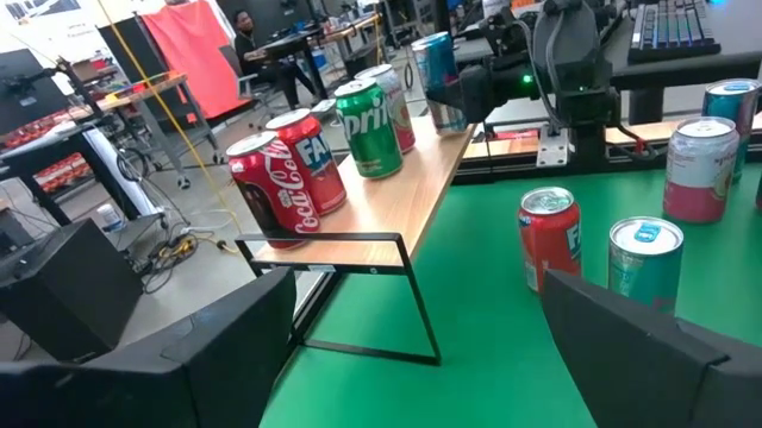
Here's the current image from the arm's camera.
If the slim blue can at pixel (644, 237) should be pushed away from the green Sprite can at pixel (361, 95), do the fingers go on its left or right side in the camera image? Left.
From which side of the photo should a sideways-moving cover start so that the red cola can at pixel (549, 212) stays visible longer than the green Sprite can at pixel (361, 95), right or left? Left.
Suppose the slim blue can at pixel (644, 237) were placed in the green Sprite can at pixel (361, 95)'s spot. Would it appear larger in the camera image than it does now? No.
